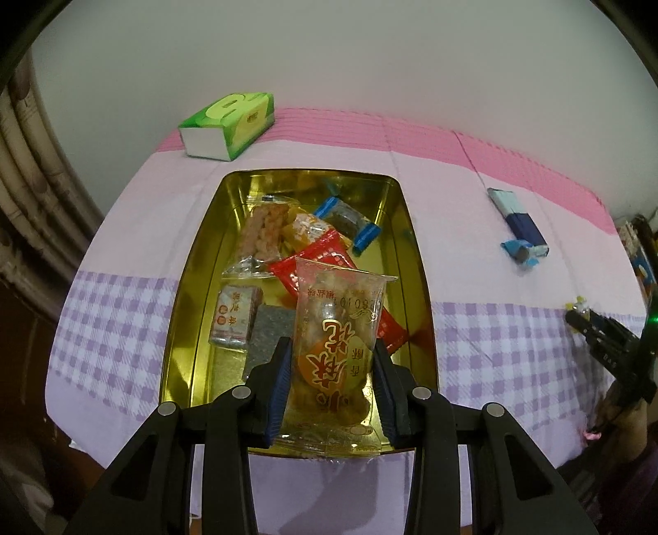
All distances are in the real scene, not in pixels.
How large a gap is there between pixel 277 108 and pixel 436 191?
34.3 cm

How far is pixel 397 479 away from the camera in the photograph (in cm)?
14.0

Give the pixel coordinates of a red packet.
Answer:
[317, 255]

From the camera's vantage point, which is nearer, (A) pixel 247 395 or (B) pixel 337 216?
(A) pixel 247 395

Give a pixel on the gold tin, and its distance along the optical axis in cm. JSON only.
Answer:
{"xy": [181, 313], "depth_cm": 15.6}

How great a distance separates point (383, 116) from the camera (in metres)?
0.412

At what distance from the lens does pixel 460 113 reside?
14.94 inches

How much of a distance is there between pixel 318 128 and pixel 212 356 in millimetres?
373

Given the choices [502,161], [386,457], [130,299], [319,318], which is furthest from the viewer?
[502,161]

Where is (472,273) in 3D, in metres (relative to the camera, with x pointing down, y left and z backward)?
(-0.005, -0.151, -0.239)

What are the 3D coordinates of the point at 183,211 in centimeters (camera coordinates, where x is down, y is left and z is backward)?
(-8.0, 17.5, -25.9)

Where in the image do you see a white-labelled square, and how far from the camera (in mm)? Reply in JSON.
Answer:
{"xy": [237, 319], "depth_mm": 174}

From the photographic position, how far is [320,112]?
39.8 centimetres

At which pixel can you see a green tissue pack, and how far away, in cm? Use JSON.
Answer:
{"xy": [228, 124], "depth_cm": 26.7}

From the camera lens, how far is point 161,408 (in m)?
0.062

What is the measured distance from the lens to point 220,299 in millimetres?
181

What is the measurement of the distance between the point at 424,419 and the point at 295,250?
0.570ft

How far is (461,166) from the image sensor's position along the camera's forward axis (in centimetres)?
34.8

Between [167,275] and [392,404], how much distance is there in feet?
0.771

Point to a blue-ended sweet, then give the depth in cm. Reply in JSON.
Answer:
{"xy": [348, 220], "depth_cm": 23.4}

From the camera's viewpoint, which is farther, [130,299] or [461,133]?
[461,133]

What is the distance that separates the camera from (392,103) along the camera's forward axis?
1.277 feet

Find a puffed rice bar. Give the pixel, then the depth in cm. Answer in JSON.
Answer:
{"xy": [265, 235], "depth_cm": 21.8}
